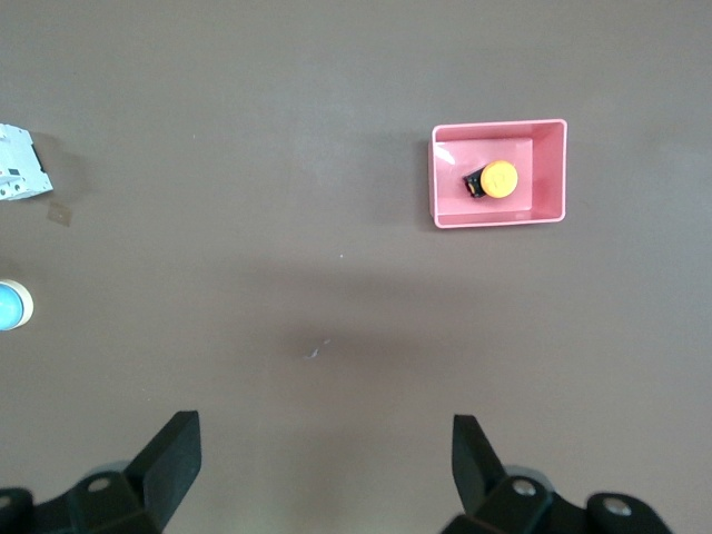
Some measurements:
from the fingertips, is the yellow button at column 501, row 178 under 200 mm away Nope.
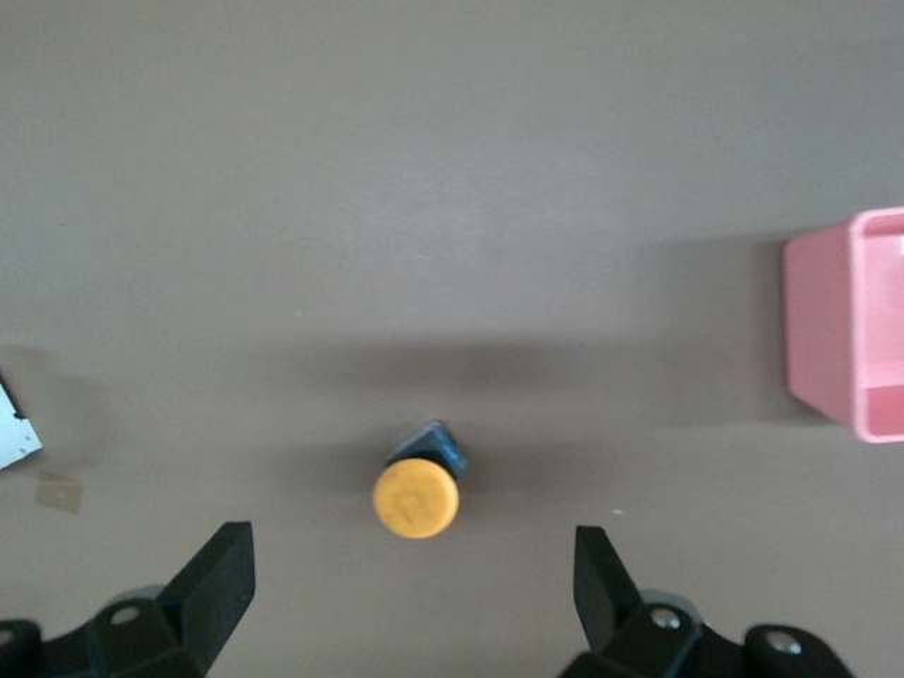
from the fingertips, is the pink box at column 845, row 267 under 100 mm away Nope.
